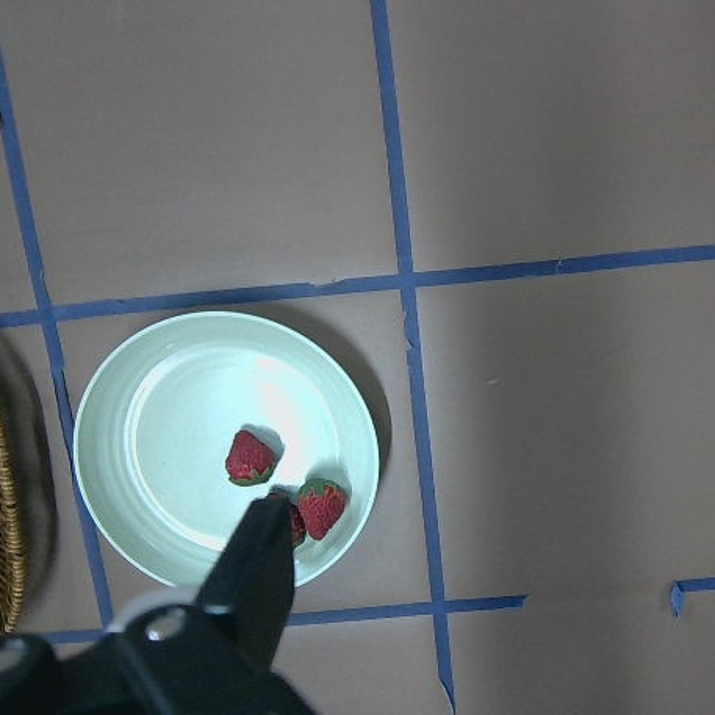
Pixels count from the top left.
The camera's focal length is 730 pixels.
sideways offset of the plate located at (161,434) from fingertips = Left 21.6 centimetres
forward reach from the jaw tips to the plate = 31.3 centimetres
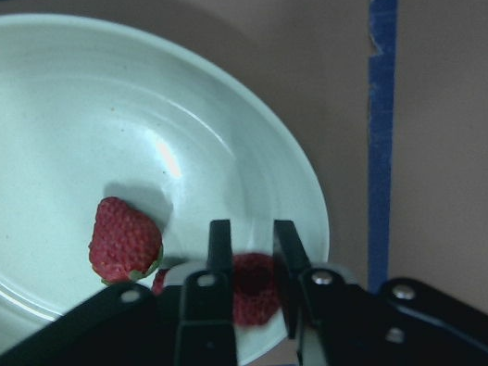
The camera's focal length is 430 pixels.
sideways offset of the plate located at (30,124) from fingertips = Left 9.1 centimetres
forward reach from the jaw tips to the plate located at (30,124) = 2.5 centimetres
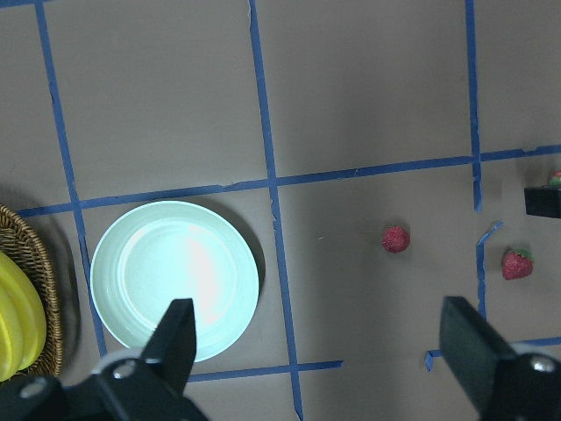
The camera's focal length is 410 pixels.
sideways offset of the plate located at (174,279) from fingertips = Left 15.5 centimetres
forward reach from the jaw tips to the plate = 31.8 centimetres
